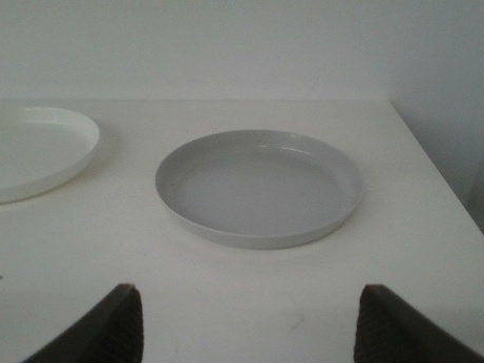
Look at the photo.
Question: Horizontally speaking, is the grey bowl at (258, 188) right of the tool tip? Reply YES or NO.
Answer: YES

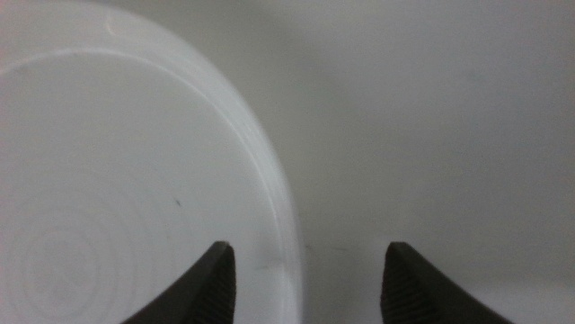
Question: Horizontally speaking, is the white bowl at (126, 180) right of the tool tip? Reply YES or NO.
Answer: NO

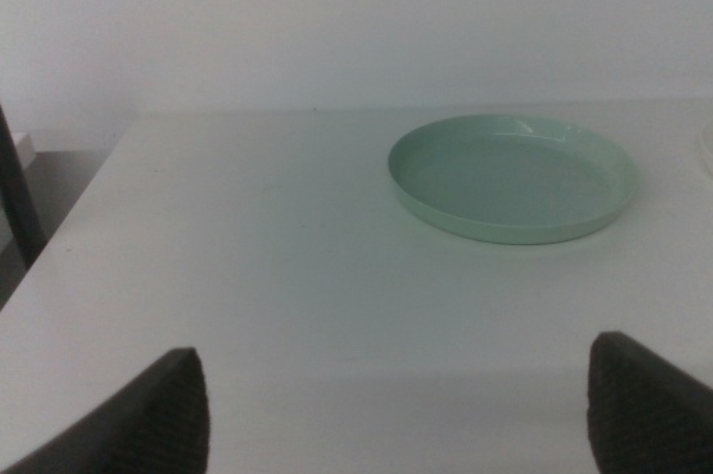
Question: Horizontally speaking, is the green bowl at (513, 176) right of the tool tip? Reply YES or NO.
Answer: YES

